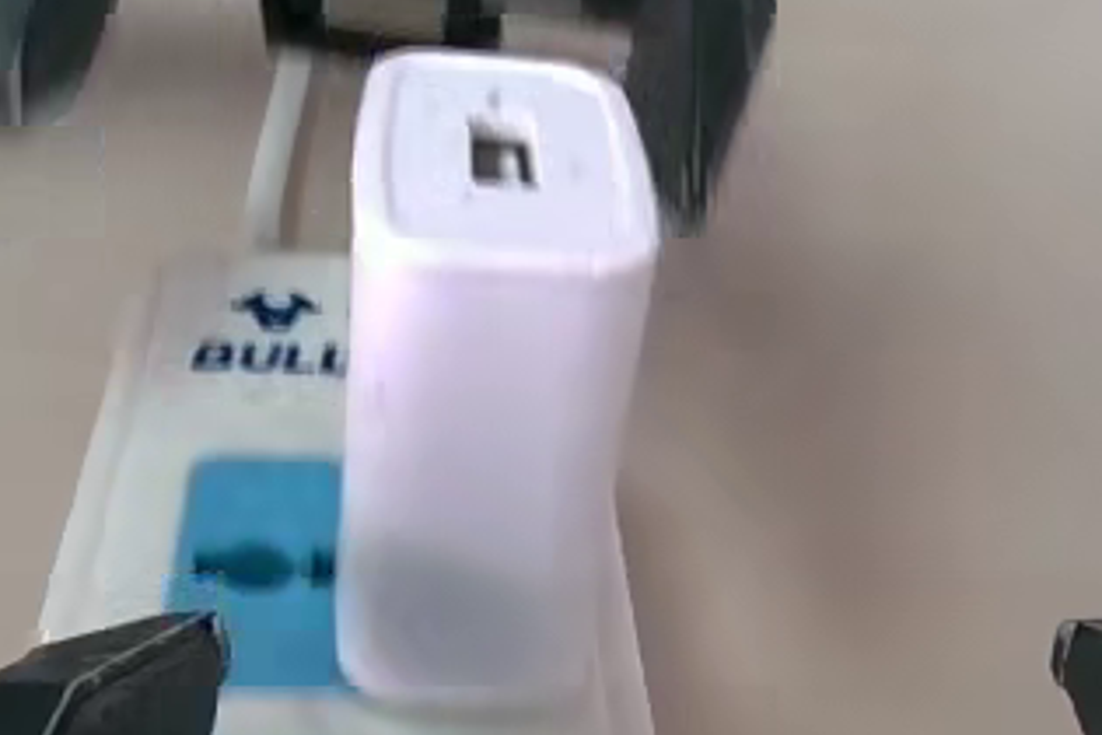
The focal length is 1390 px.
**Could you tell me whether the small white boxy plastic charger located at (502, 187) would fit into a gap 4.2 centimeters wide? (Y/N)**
Y

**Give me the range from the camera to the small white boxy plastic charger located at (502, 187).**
11.1 centimeters

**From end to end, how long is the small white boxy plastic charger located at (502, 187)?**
6.0 centimeters

